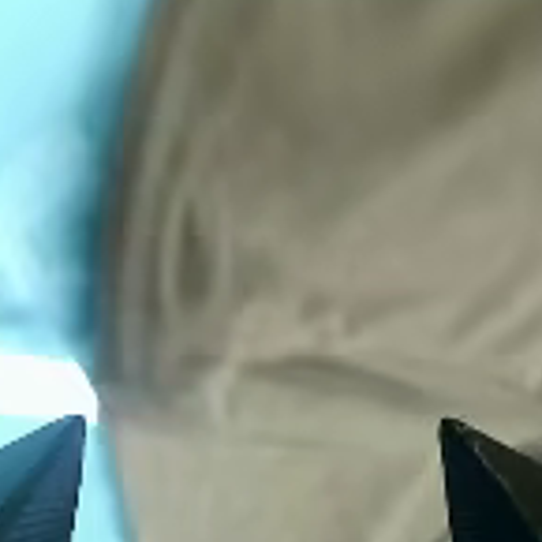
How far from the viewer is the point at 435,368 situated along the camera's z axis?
0.862ft

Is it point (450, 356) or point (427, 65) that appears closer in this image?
point (427, 65)

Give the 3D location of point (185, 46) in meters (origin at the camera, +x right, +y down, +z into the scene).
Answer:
(-0.016, -0.042, 0.168)

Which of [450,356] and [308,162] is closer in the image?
[308,162]

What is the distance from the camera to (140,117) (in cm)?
17.4

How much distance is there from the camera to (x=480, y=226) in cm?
23.7

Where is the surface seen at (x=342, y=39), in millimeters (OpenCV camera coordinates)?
(14, -47, 184)

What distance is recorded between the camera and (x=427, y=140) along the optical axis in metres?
0.210

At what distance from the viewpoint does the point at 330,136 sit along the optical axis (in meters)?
0.194

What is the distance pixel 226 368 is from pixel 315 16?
8.6 centimetres

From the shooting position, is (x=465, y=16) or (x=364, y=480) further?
(x=364, y=480)

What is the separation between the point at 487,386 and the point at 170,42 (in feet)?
0.545

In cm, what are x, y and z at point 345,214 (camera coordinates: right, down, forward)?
(1.7, -1.3, 20.7)

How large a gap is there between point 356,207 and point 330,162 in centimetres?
1.5

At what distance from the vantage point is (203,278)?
0.198m

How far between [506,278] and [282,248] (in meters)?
0.084

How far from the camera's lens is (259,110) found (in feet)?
0.599

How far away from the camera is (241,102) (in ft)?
0.589

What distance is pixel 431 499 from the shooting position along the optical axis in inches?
12.36

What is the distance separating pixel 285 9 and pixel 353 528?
0.186 metres

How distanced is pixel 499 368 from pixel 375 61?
0.418 ft
